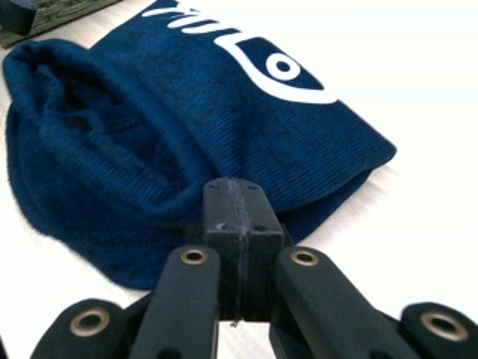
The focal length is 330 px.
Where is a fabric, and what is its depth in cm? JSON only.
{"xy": [154, 112], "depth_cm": 16.3}
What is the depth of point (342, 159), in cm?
16.7
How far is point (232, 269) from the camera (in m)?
0.080
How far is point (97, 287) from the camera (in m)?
0.170
